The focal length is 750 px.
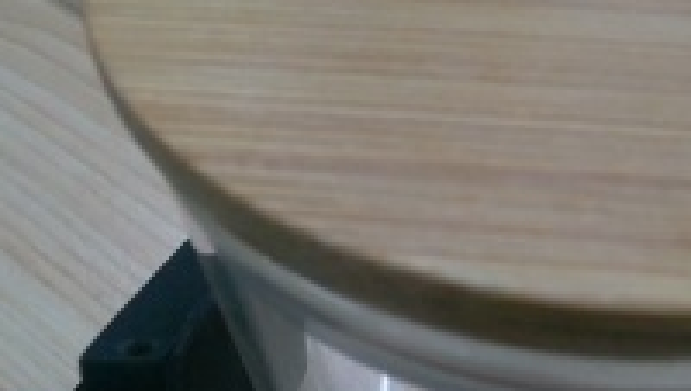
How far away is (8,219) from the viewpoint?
246 mm

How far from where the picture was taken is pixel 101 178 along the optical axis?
25.3cm

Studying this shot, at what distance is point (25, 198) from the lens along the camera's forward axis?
9.88 inches

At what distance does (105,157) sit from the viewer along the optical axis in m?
0.260

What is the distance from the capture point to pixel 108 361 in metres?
0.069

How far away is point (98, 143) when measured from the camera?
0.868 ft

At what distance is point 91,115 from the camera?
27.4cm
